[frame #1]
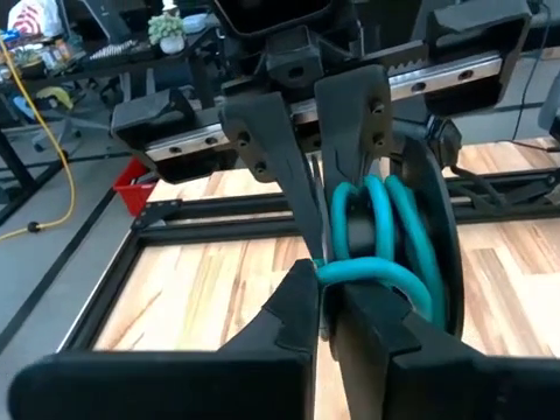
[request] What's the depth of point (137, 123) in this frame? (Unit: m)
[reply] 0.17 m or so.
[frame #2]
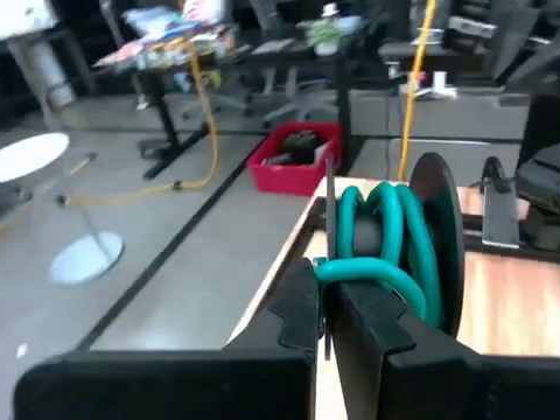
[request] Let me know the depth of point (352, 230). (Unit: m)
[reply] Depth: 0.11 m.
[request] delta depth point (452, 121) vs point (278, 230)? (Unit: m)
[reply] 0.58 m behind.
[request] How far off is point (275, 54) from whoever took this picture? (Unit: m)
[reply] It's 1.80 m away.
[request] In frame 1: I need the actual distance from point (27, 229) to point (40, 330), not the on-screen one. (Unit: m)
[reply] They're about 0.90 m apart.
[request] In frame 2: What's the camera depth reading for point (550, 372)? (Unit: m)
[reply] Looks like 0.03 m.
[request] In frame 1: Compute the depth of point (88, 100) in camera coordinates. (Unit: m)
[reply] Around 3.19 m.
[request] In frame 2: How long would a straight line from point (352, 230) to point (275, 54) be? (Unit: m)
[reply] Best guess: 1.86 m.
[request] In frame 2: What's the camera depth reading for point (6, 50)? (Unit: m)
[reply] 3.73 m.
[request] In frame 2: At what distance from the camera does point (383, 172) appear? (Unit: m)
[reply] I'd estimate 2.31 m.
